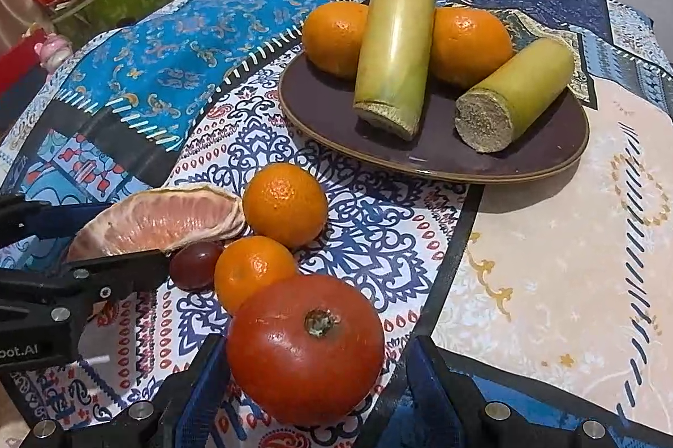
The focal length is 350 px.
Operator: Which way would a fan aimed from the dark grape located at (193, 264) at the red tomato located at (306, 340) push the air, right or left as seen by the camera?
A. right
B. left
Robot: A
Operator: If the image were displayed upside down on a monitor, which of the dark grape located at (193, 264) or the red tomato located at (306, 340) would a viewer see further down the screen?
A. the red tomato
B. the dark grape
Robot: B
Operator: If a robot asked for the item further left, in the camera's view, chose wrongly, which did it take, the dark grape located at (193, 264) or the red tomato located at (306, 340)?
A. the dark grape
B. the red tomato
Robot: B
